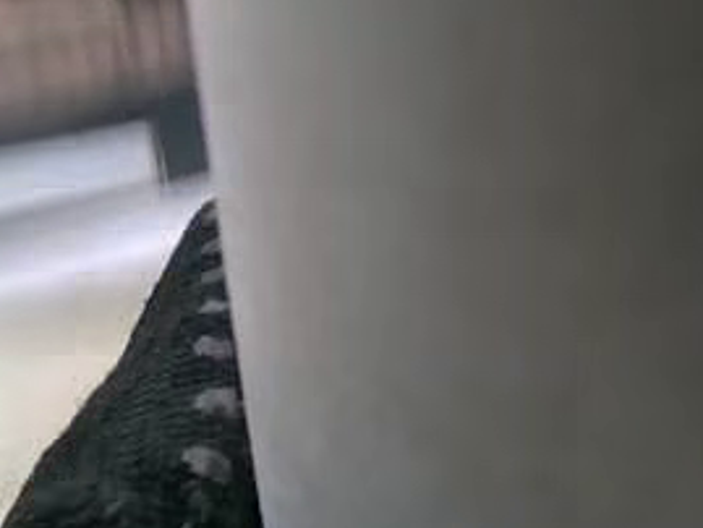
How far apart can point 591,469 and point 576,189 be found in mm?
18

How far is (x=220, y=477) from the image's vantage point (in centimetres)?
6.2

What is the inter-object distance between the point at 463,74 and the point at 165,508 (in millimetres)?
31

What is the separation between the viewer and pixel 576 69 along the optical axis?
1.60 inches

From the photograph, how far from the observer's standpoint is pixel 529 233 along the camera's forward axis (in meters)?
0.046

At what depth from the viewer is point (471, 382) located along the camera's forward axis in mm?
53

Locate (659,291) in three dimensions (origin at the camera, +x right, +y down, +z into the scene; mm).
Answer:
(14, 1, 47)

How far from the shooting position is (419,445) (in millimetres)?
58

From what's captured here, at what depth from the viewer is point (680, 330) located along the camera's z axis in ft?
0.157

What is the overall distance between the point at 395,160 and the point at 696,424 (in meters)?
0.020

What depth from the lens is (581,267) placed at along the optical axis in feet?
0.153

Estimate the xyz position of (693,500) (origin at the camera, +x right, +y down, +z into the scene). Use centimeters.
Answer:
(1.8, 1.2, 5.5)

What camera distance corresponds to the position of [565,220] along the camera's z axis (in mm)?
45

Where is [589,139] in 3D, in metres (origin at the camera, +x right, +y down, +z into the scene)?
(0.010, -0.005, 0.042)

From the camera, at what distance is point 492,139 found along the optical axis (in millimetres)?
44
